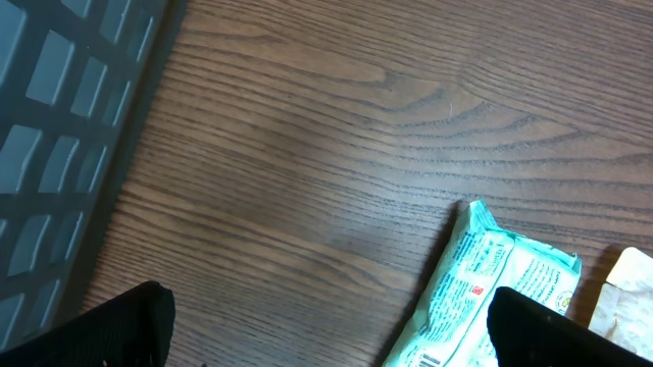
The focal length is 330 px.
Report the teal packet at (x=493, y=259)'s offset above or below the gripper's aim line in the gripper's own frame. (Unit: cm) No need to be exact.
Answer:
4 down
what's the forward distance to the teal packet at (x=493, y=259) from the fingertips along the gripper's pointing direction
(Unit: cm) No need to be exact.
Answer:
7
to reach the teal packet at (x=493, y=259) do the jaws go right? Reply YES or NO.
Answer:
YES
